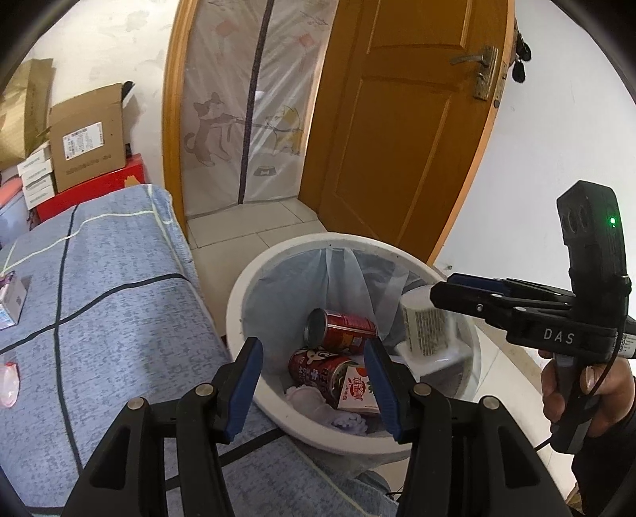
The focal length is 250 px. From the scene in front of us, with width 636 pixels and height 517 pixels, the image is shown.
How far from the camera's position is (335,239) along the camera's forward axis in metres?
0.291

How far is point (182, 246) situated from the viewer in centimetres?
28.4

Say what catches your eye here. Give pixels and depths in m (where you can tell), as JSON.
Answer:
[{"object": "small red-and-white carton", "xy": [358, 392], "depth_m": 0.223}, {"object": "blue-clothed table", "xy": [119, 298], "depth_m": 0.160}, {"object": "white trash bin", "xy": [239, 302], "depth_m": 0.192}, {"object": "small box", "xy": [12, 296]}]

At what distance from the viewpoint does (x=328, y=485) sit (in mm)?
108

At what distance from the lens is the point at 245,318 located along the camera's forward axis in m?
0.195

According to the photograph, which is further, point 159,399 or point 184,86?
point 184,86

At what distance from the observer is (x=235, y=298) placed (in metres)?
0.195

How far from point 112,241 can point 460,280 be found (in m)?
0.370

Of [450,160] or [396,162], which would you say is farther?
[396,162]

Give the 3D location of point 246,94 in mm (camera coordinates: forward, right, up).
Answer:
(910, -336, 891)

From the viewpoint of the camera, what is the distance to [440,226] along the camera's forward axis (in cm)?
62.2

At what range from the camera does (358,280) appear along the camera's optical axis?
31.7 centimetres

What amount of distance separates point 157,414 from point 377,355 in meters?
0.091

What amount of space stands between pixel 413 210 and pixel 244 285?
665 mm

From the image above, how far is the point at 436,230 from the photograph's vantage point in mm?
637

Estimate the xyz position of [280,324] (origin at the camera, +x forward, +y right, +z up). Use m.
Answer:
(0.275, -0.039, -0.053)

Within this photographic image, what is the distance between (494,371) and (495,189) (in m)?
0.756

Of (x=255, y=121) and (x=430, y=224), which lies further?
(x=255, y=121)
